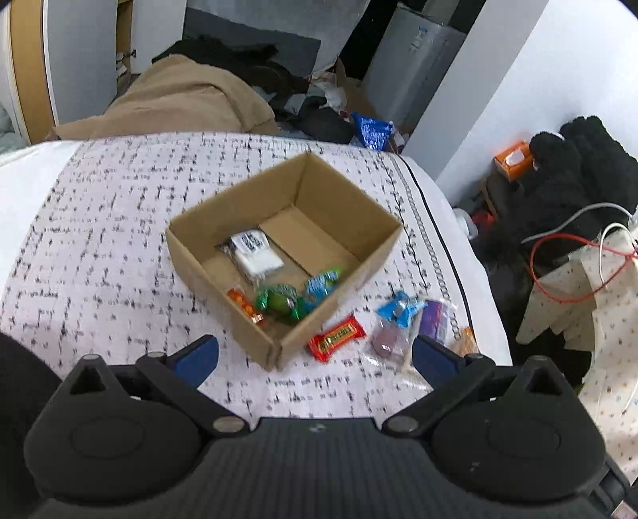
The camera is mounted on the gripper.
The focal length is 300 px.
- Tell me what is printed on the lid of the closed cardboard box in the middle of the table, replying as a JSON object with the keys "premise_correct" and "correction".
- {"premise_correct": false, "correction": "The cardboard box in the middle of the table is open at the top, with no lid on it."}
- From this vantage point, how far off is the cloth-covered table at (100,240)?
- 30.2 cm
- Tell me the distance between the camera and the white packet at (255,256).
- 32.8 cm
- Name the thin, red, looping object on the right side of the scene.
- A red cable
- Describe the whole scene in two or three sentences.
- An open cardboard box holding a few wrapped snacks sits on a surface covered with a white, dark-patterned cloth, with more colourful packets lying beside it. Black gripper parts with blue pads reach in from the bottom of the view. Behind and to the right is a cluttered room with brown and black fabric, cables and other items.
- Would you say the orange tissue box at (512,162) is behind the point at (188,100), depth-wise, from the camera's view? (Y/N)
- Y
